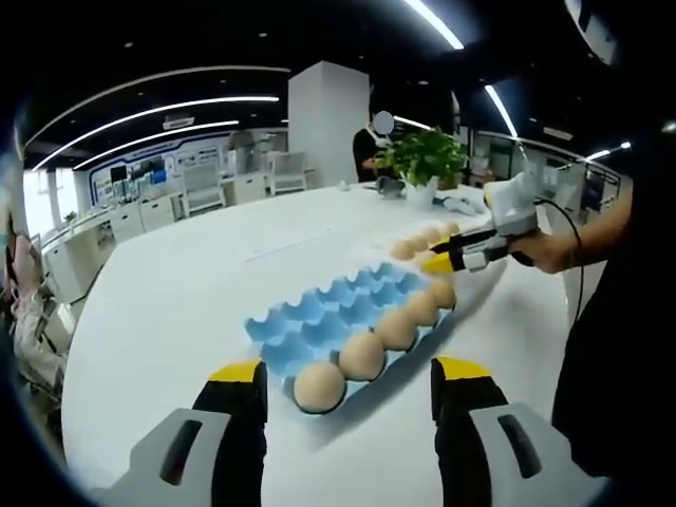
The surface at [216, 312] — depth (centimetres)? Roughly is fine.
About 29 cm.

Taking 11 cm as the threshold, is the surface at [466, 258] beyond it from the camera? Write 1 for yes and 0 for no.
1

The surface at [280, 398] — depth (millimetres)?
About 179 mm from the camera.

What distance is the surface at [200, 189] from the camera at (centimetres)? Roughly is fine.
Estimated at 197 cm.

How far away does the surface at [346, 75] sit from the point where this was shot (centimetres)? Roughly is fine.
Close to 280 cm.

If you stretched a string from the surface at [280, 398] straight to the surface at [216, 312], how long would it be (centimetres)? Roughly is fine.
Best guess: 18 cm.

